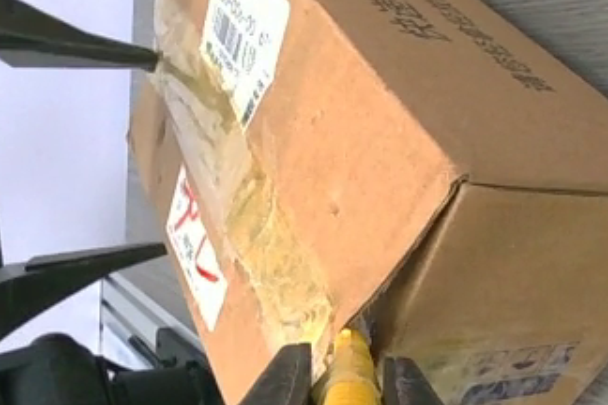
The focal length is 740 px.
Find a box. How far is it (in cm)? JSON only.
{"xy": [361, 145], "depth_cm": 17.4}
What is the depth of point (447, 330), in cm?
17.5
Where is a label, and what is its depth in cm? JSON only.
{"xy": [248, 8], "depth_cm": 24.2}
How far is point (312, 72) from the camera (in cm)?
19.9
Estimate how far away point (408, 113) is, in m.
0.16
